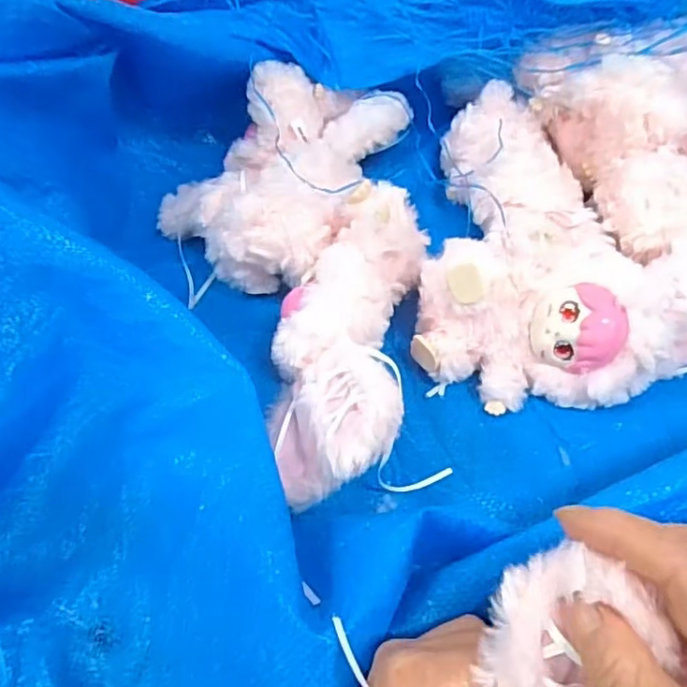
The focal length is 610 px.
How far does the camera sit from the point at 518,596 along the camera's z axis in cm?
21.5

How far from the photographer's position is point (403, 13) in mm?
486

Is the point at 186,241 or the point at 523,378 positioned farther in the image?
the point at 186,241

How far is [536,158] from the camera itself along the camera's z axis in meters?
0.473

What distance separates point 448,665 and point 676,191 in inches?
13.99

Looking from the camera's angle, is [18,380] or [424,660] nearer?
[424,660]

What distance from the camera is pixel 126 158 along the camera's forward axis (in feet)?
1.892

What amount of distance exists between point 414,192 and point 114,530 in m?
0.371

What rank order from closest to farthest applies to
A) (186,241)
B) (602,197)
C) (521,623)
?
(521,623) < (602,197) < (186,241)

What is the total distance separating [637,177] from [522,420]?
0.638 feet

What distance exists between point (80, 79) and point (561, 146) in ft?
1.289

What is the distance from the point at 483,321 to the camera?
1.271ft

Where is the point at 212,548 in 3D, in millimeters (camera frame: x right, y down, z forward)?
(-67, 105, 311)

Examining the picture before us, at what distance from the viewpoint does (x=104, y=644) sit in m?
0.362

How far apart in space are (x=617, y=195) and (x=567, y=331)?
5.53 inches

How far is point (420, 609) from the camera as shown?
280 millimetres

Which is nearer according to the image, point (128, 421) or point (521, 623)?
point (521, 623)

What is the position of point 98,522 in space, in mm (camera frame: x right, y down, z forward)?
(-154, 113, 382)

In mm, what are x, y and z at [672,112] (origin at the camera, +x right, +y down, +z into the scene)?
(232, -163, 428)

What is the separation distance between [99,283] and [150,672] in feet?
0.739

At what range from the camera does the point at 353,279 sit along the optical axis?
38.6cm

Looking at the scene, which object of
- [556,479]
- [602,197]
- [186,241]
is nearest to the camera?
[556,479]

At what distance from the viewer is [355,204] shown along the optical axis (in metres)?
0.431
